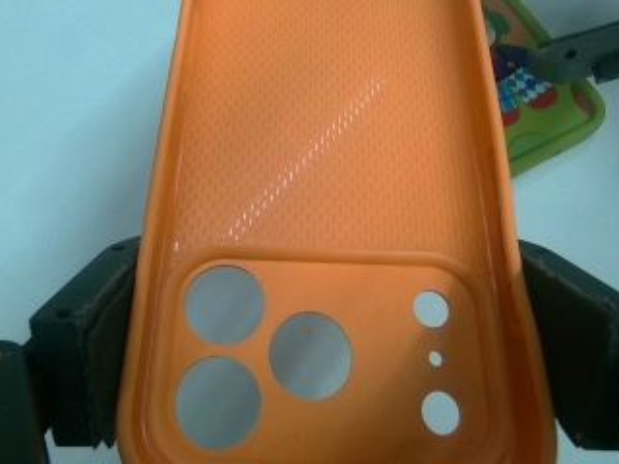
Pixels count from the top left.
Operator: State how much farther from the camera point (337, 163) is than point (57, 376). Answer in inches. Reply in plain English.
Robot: Approximately 1.3 inches.
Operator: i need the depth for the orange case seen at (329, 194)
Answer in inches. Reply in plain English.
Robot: It's about 3.4 inches away.
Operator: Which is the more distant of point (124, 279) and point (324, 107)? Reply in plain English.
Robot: It would be point (324, 107).
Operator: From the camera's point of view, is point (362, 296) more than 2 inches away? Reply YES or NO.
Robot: YES
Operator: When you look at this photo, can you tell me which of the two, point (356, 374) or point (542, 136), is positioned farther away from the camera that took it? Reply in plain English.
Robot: Point (542, 136) is the farther one.
